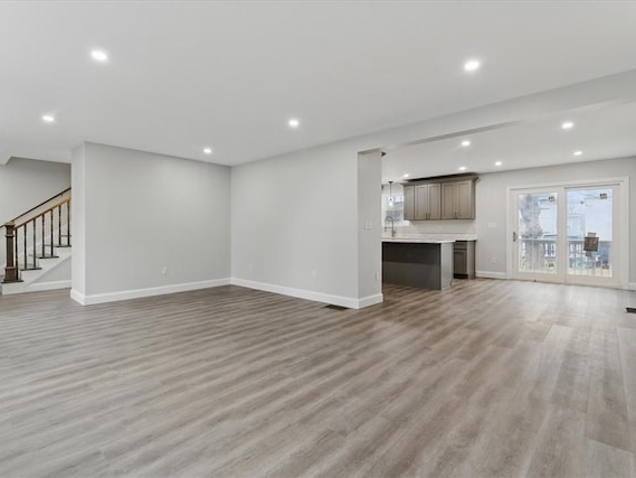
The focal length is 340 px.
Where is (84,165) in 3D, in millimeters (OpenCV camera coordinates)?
(-3677, -1159, 5215)

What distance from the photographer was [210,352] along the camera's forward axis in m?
3.25

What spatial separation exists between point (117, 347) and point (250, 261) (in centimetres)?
364

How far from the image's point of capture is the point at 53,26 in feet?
7.62

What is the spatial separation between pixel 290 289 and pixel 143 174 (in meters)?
3.31

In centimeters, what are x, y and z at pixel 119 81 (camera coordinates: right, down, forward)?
(-190, -150, 318)

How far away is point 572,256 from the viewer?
7.36 metres

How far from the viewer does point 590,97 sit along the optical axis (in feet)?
10.6

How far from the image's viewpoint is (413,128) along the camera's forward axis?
444 cm

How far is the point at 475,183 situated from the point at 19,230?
34.8 ft

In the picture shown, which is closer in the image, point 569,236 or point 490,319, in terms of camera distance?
point 490,319

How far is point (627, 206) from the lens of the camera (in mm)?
6713

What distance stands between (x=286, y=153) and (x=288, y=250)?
175cm

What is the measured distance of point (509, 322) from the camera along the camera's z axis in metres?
4.33

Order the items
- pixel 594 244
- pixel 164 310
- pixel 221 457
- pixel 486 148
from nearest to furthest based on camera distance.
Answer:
1. pixel 221 457
2. pixel 164 310
3. pixel 486 148
4. pixel 594 244

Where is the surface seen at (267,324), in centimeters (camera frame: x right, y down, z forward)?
(-64, 107, 423)

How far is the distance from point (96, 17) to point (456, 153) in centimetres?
574

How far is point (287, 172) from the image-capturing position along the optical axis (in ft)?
20.1

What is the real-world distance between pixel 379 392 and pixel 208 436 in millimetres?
1212

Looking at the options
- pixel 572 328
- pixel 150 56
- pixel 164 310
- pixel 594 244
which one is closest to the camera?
pixel 150 56

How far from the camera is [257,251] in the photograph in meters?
6.72

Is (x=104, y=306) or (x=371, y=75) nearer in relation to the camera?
(x=371, y=75)
